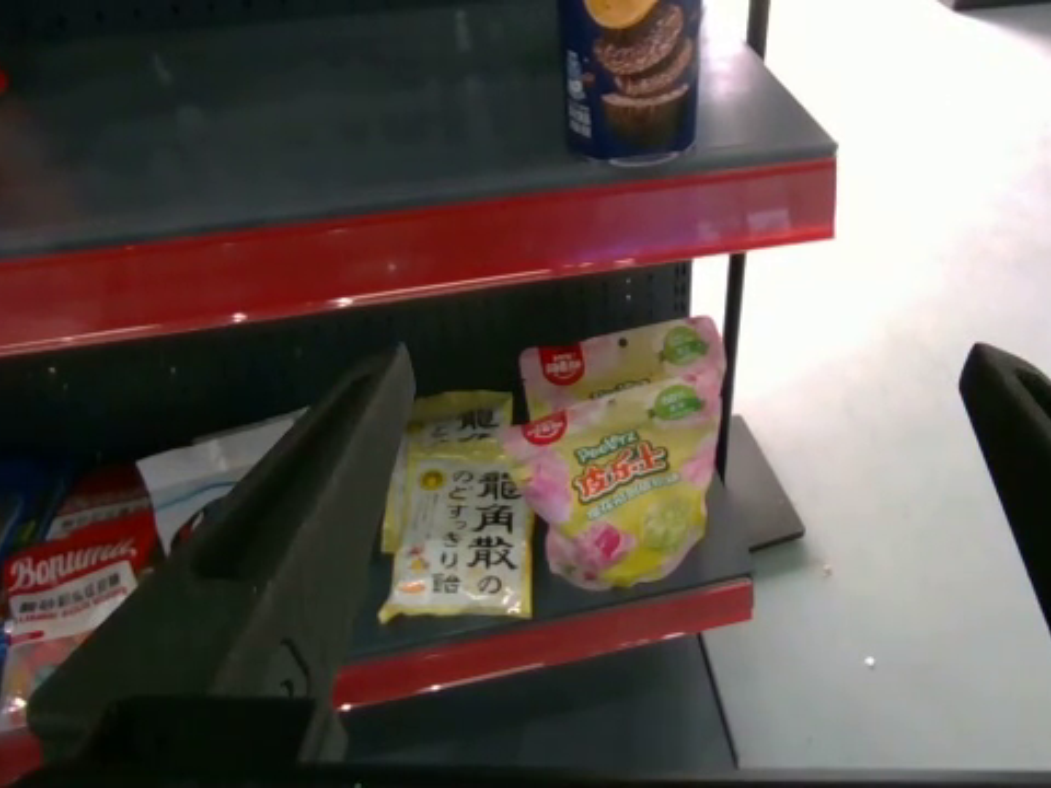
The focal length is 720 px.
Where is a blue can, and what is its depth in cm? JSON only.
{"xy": [627, 36], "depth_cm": 31.3}
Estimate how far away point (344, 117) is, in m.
0.402
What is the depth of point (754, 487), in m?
1.434
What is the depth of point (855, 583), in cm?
131.1
